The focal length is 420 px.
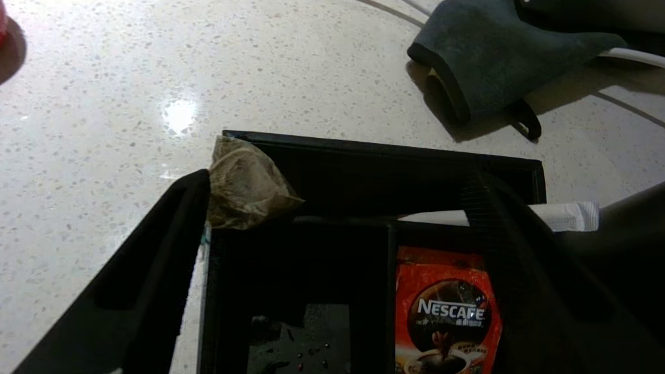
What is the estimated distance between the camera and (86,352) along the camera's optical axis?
2.48 inches

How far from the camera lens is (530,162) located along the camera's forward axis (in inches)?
8.65

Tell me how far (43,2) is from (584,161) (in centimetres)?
45.0

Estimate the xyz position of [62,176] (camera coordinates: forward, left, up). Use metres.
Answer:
(0.260, 0.173, 0.007)

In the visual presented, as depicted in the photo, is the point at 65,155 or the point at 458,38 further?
the point at 458,38

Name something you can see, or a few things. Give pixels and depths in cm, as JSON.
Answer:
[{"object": "tea bag", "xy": [243, 186], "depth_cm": 16.7}, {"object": "black compartment box", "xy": [382, 159], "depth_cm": 20.3}]

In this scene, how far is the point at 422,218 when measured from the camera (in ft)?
0.68

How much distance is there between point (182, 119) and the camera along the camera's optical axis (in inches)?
11.66

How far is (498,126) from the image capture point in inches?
13.98

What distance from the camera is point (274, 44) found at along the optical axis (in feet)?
1.13

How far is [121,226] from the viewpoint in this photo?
254 millimetres

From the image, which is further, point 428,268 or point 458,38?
point 458,38

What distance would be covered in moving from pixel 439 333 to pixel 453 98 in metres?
0.18

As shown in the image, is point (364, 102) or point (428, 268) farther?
point (364, 102)

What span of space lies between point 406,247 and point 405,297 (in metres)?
0.03

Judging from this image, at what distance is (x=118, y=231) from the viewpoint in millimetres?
252

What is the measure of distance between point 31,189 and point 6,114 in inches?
2.43

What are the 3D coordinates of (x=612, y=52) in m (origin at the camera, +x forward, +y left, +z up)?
(0.360, -0.227, 0.110)
